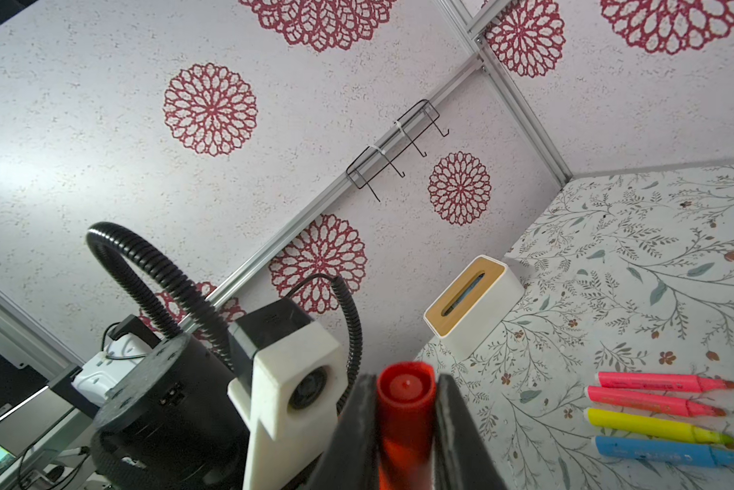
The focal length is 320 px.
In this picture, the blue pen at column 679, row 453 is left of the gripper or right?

Right

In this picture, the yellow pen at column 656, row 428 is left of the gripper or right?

Right

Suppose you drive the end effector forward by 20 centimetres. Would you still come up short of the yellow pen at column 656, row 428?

No

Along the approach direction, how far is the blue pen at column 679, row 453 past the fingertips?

~97 millimetres

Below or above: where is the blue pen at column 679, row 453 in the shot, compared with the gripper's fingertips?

Below

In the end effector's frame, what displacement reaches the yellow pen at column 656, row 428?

242 millimetres to the right, 226 millimetres down, 122 millimetres forward

